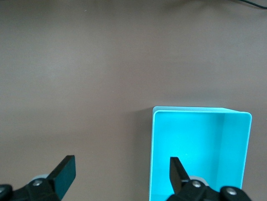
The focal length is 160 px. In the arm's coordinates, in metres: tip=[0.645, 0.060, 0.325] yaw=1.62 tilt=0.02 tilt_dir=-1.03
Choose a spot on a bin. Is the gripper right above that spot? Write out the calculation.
Bin: at (200, 111)
Going straight down, the gripper lands at: (132, 107)
Error right in the picture: about 0.170 m
Error up in the picture: about 0.005 m, after correcting for the viewing angle (in raw pixels, the point is below the landing spot)
Picture right, in the arm's axes = (cos(yaw), sin(yaw)) = (cos(1.62), sin(1.62)) = (-0.049, 0.999)
Picture up, in the arm's axes = (-sin(yaw), cos(yaw)) = (-0.999, -0.049)
Move = error right * picture right + error up * picture up = 0.170 * (-0.049, 0.999) + 0.005 * (-0.999, -0.049) = (-0.013, 0.170) m
Goal = tip + move = (0.645, 0.060) + (-0.013, 0.170) = (0.632, 0.230) m
Distance to move = sqrt((-0.013)^2 + 0.170^2) = 0.170 m
Lined up (within 0.02 m)? 0.170 >= 0.02, so no
